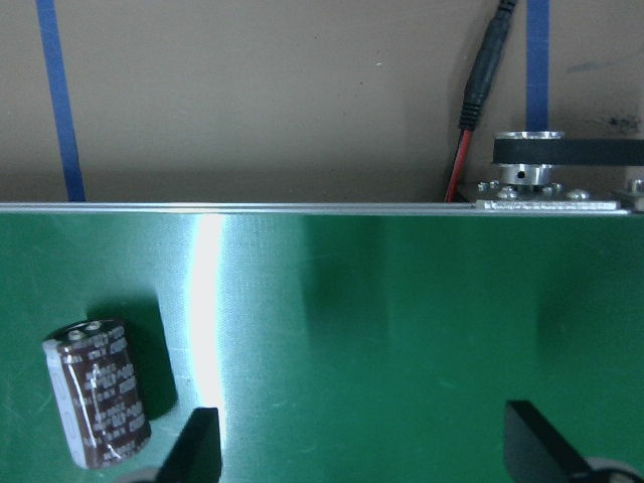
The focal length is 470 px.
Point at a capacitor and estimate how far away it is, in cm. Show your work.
Pixel: (106, 427)
Endpoints: (80, 322), (116, 463)
Size in pixels = √((116 - 80)² + (463 - 322)²) = 146 px
True size ≈ 5.9 cm
Distance = focal length × true size / size in pixels = 470 × 5.9 / 146 = 19.0 cm
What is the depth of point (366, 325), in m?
0.179
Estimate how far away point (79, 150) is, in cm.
24.9
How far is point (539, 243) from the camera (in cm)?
16.3
